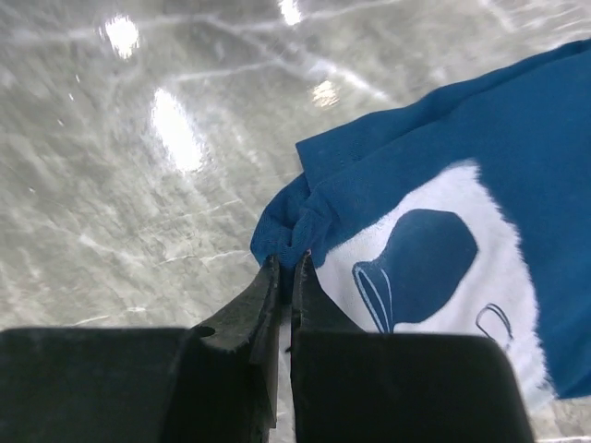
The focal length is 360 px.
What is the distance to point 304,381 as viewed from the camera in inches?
1.22

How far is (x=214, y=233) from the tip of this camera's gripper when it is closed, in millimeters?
85

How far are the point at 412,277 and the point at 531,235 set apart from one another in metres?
0.073

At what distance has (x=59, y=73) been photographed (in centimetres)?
19.9

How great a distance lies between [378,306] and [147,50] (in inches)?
7.44

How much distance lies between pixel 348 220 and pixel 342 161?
1.24 inches

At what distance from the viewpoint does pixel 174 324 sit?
23.1cm

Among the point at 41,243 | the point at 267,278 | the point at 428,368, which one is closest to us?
the point at 428,368

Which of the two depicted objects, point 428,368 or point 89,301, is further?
point 89,301

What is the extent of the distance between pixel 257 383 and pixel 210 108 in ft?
0.579

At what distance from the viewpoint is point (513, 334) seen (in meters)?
0.216

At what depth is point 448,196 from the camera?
0.199 m

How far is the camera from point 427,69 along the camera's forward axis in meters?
0.202

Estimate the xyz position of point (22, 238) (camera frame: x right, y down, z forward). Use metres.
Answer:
(-0.170, 0.011, 0.217)

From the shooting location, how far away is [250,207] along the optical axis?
216mm

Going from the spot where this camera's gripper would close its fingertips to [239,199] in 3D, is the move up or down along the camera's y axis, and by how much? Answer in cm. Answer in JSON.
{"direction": "up", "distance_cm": 3.0}

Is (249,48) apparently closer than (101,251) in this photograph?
Yes

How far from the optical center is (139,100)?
0.664 feet

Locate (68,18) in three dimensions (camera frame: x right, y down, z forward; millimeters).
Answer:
(-126, -108, 193)

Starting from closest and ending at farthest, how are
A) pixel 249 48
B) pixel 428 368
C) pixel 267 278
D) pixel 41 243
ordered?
pixel 428 368 < pixel 267 278 < pixel 249 48 < pixel 41 243

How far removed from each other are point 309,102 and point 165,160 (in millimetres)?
89

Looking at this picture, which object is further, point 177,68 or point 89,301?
point 89,301

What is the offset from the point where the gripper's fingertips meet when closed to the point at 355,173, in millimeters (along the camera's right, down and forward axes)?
(32, -42, 35)

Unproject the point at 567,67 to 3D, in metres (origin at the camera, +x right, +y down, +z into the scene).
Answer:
(0.144, -0.083, 0.195)

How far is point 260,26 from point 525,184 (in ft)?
0.554

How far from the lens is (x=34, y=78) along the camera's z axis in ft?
0.653

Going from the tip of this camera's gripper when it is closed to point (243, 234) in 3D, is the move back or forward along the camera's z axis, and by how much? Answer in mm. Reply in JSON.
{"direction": "forward", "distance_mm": 70}
